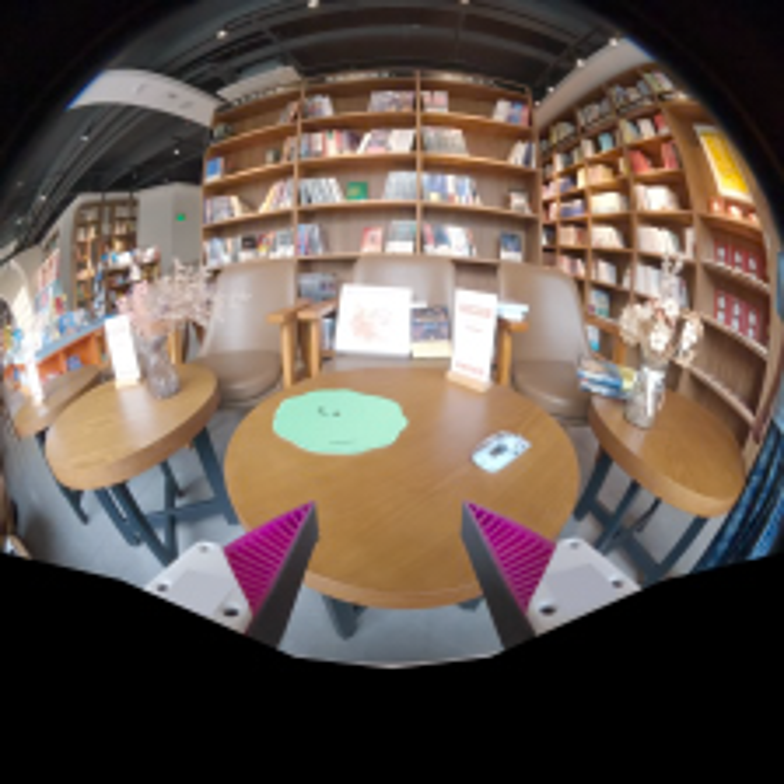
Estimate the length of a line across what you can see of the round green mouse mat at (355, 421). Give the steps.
Real span ≈ 24.7 cm
Endpoints: (274, 421), (407, 421)
Span in pixels = 407 − 274 = 133 px
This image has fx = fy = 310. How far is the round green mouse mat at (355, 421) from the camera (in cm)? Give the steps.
Depth = focal length × real span / span in pixels = 310 × 24.7 / 133 = 57.6 cm
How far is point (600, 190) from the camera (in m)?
2.06
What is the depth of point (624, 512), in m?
0.50
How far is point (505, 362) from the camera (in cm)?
101.9
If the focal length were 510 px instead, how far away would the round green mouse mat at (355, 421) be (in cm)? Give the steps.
Depth = focal length × real span / span in pixels = 510 × 24.7 / 133 = 94.7 cm
